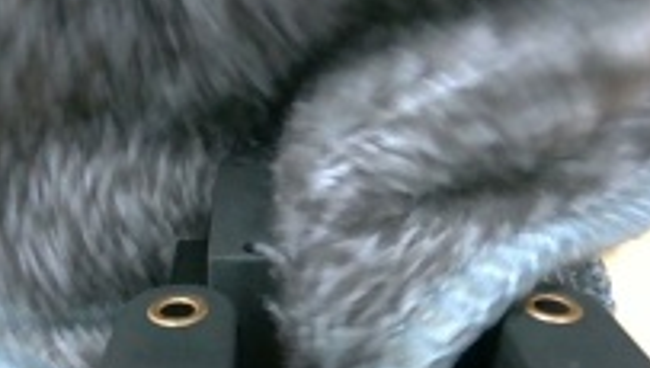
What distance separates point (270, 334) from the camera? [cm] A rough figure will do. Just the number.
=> 8
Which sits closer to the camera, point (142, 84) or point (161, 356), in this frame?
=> point (161, 356)
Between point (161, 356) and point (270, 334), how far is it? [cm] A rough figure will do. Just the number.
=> 2
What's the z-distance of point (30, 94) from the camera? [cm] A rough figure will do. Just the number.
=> 9
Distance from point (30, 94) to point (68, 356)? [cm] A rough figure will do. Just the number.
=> 4
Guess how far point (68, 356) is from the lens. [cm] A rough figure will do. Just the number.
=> 10
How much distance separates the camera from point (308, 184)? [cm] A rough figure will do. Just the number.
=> 8
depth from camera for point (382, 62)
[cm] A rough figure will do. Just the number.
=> 9
